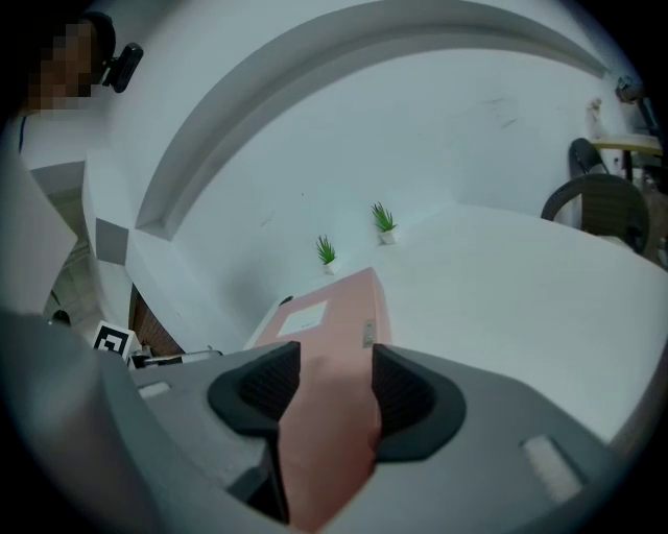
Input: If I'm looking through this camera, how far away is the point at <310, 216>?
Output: 53.1 centimetres
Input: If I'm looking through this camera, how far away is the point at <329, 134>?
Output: 42.1 centimetres
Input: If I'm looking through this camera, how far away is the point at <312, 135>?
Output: 42.6 centimetres
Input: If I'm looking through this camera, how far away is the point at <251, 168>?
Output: 48.4 centimetres
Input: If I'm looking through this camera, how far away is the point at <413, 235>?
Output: 47.2 centimetres
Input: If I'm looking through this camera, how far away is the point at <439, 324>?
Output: 22.8 centimetres
